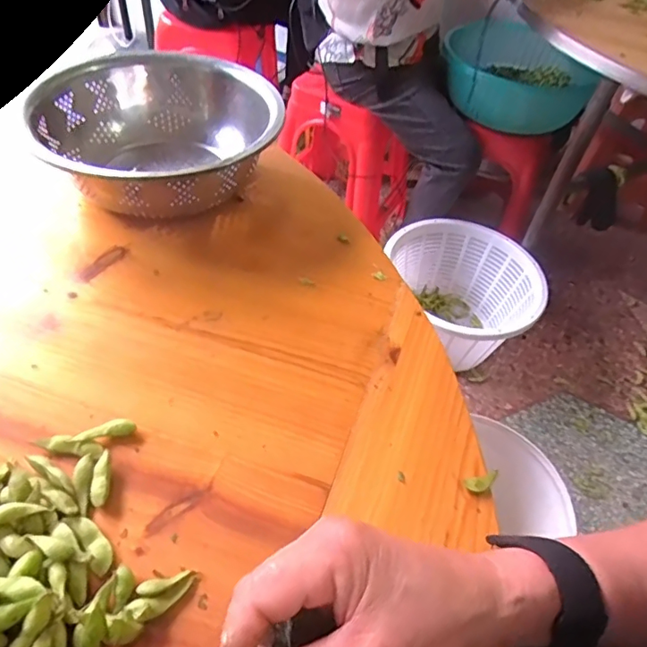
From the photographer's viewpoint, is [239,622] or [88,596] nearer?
[239,622]

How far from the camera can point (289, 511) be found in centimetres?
32.5

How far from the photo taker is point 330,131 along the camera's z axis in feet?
4.56

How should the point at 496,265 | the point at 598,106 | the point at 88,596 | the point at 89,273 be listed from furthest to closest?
the point at 496,265 → the point at 598,106 → the point at 89,273 → the point at 88,596

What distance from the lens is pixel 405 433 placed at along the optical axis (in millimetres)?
371

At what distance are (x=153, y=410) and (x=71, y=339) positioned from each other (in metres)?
0.10

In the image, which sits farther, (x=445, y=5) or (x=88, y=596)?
(x=445, y=5)

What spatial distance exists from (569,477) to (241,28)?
149.4 centimetres

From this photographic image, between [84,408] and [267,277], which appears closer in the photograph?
[84,408]

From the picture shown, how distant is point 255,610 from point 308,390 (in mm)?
189

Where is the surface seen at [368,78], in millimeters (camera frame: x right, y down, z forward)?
(108, -589, 1241)

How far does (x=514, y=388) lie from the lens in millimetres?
1351

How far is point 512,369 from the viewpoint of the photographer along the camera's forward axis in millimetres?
1401

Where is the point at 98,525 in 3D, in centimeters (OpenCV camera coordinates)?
(-13.5, 12.1, 31.0)

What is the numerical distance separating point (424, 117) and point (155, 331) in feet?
3.42

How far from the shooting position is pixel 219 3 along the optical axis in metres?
1.44

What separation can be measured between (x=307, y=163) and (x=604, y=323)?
3.748 feet

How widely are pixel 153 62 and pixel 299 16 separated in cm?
87.8

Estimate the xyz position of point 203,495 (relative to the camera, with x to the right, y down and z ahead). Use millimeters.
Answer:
(-76, 109, 327)

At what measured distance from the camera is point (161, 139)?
585 mm

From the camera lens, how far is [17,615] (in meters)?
0.26

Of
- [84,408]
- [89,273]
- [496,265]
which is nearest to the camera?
[84,408]

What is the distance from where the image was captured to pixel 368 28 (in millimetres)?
1164
